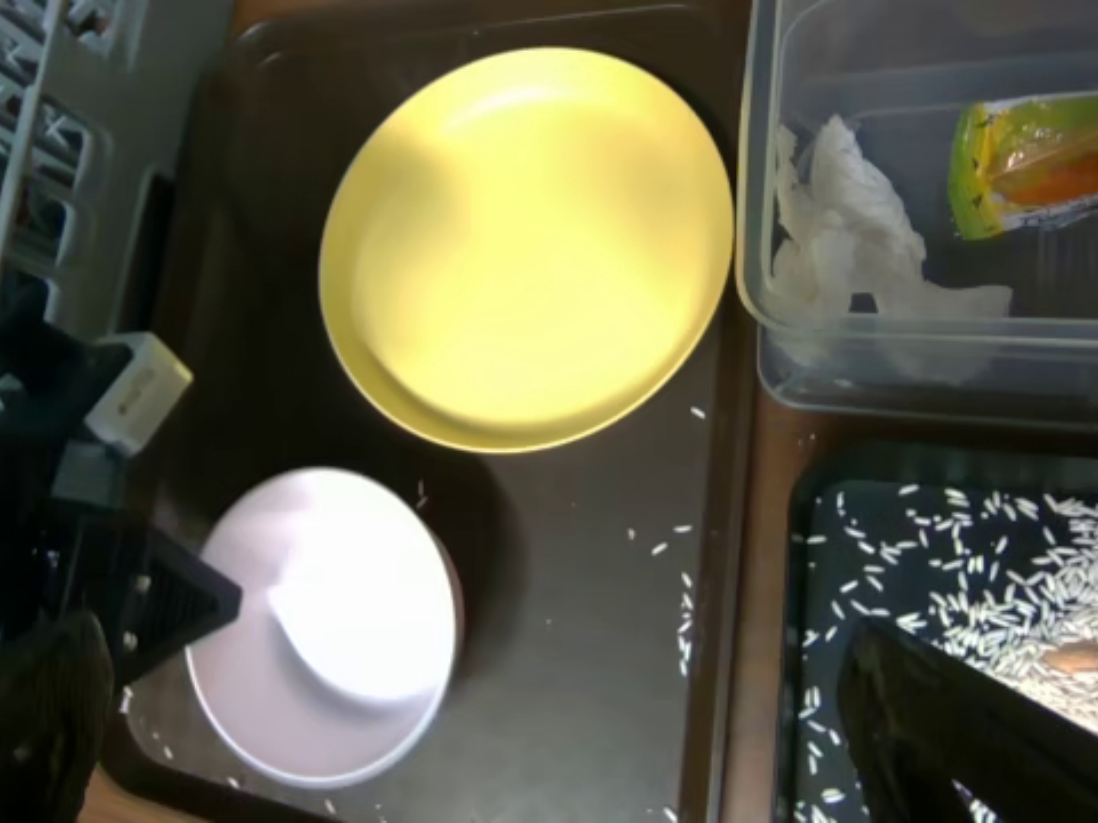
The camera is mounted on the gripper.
In reality, the yellow plate is 7.4 inches wide.
The distance between the lens and the white tissue at <849, 252> is 10.8 inches.
Between the yellow plate and the black tray at <865, 472>, the one that comes first in depth is the black tray.
Going straight from the yellow plate at <524, 254> to the white tissue at <849, 252> covers 5.2 inches.
